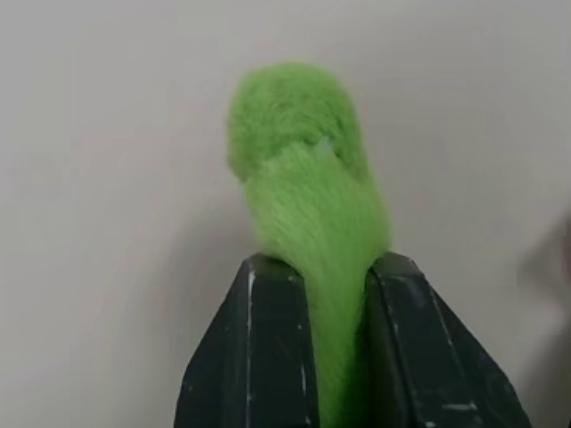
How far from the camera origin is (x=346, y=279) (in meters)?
0.084

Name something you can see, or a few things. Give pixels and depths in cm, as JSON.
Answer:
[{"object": "fuzzy green zip tag", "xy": [306, 172], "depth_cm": 9.2}]

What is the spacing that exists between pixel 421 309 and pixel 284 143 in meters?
0.034

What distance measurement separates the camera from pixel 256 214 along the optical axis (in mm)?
91

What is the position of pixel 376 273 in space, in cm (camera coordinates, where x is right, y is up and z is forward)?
(1.2, -0.8, 8.4)

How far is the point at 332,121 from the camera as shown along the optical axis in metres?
0.098

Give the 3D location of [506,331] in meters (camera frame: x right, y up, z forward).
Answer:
(0.048, -0.026, 0.134)

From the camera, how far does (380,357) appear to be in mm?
73

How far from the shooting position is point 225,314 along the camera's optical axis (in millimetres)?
76

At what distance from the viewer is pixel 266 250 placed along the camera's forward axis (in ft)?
0.288

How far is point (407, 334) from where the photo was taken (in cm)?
7.3

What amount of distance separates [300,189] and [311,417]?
3.7 cm

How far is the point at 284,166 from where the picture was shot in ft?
0.306
